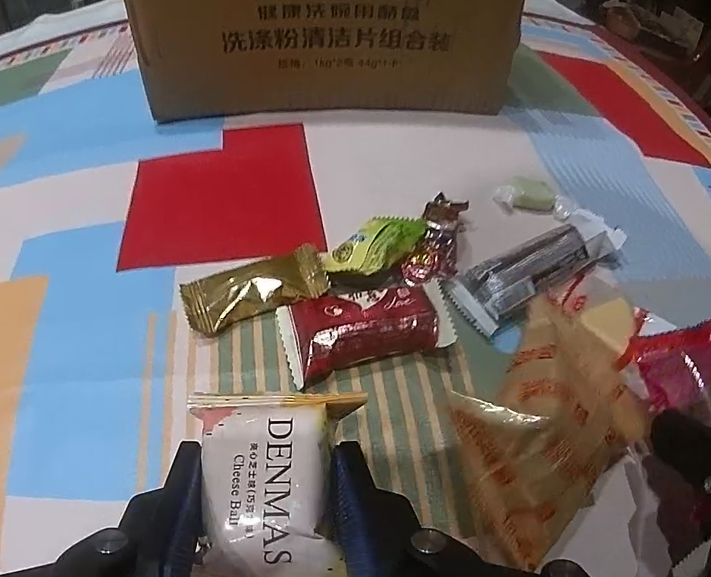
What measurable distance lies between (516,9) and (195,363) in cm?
26.0

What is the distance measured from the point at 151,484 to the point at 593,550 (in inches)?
6.12

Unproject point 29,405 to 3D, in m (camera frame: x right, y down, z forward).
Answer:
(-0.124, 0.043, 0.143)

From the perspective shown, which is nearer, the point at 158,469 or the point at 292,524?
the point at 292,524

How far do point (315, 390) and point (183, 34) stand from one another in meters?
0.204

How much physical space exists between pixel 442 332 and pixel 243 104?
0.190 m

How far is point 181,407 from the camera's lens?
0.151m

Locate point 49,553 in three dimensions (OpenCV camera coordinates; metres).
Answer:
(-0.098, 0.087, 0.110)

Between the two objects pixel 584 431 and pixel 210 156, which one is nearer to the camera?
pixel 584 431

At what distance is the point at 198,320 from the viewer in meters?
0.170

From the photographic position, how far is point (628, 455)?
15.3 cm

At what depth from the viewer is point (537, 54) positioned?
0.399 m

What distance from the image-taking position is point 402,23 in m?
0.236

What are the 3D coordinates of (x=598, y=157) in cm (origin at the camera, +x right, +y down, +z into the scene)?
(17.0, -9.2, 28.1)

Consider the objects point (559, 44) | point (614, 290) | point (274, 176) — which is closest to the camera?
point (614, 290)

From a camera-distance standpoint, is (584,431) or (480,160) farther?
(480,160)

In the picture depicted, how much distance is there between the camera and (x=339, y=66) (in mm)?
254

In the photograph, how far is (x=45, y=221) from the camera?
0.207m

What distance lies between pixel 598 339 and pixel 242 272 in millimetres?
148

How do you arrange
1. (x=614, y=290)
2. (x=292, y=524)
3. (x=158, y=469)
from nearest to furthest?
(x=292, y=524), (x=158, y=469), (x=614, y=290)

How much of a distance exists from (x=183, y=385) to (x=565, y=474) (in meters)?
0.130

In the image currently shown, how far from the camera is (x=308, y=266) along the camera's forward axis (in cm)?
18.6

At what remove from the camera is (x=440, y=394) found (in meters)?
0.164
